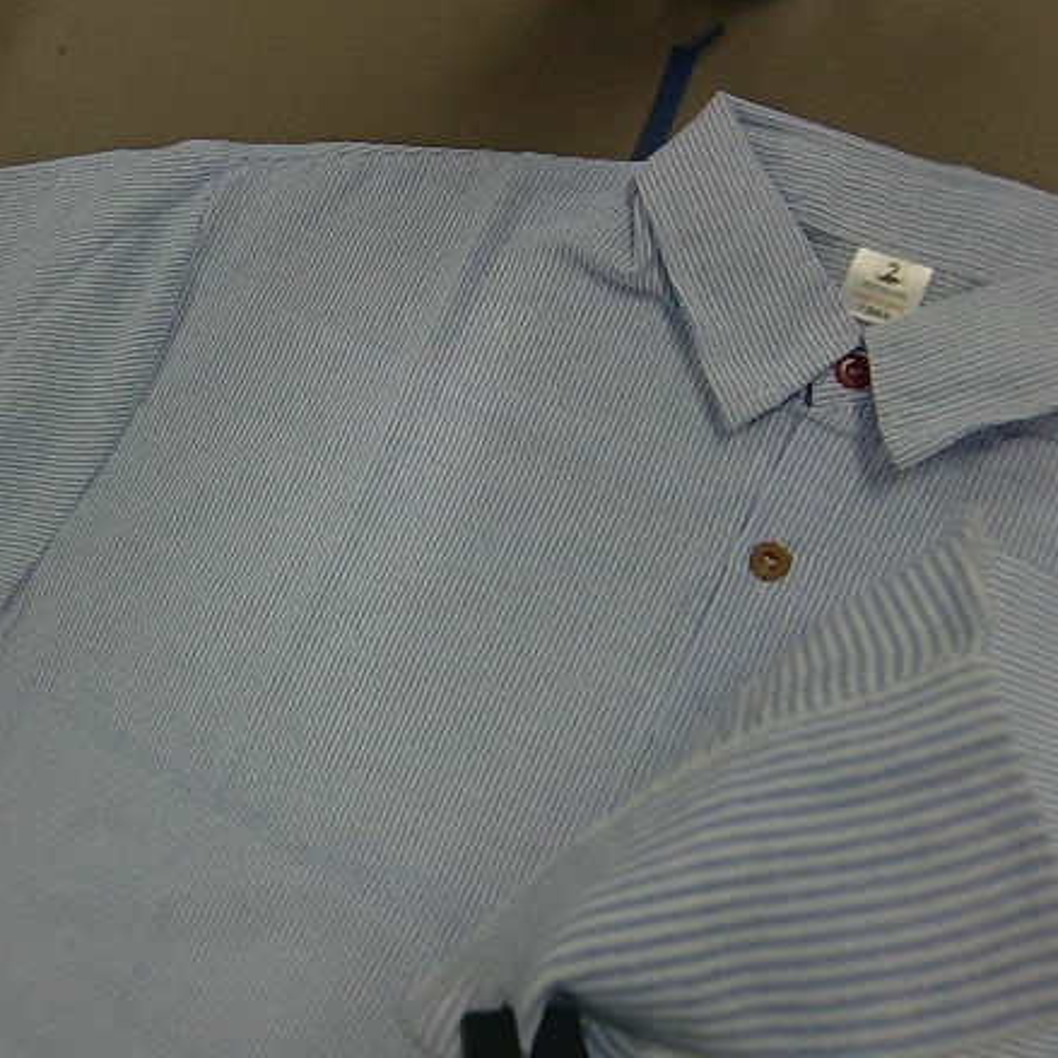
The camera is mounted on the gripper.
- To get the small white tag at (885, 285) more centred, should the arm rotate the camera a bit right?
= yes
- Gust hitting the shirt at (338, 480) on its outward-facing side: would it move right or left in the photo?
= right
